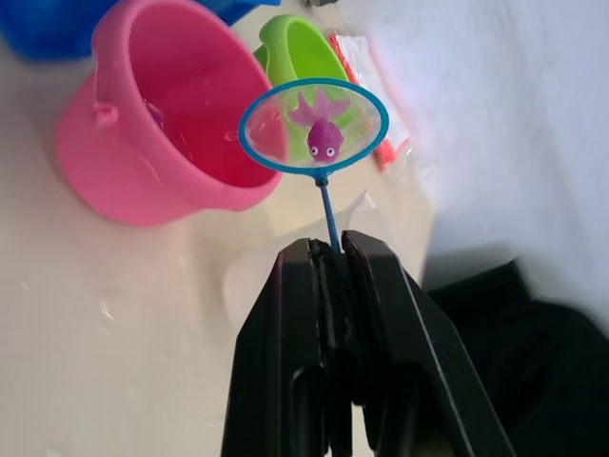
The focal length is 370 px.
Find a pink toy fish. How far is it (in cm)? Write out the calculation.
Pixel: (324, 140)
Endpoints: (288, 115), (339, 132)
Size in the image = √((339 − 288)² + (132 − 115)²) = 54 px
Real size ≈ 2.8 cm
Distance from the camera = focal length × real size ÷ size in the image = 370 × 2.8 ÷ 54 = 19.2 cm
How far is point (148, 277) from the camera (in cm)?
22.2
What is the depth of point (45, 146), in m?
0.19
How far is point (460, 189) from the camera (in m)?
0.76
